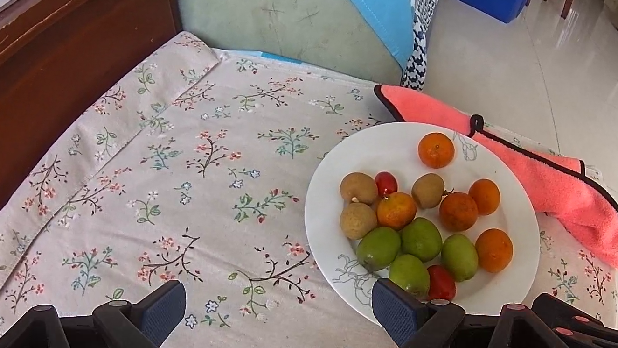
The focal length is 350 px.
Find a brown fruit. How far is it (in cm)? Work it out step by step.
Location: (358, 187)
Edges: (340, 185), (377, 190)
Size in the image = sqrt((377 - 340)^2 + (190 - 185)^2) = 37 px
Real size: about 2.9 cm
Distance = focal length * real size / size in the image = 350 * 2.9 / 37 = 27.4 cm
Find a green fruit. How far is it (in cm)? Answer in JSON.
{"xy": [420, 237], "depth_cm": 23.2}
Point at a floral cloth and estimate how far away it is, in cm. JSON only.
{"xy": [184, 174], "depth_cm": 31.1}
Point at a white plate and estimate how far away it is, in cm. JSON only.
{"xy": [371, 151], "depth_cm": 30.5}
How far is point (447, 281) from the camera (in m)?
0.22
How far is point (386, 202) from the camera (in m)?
0.25
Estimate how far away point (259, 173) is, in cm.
31.3
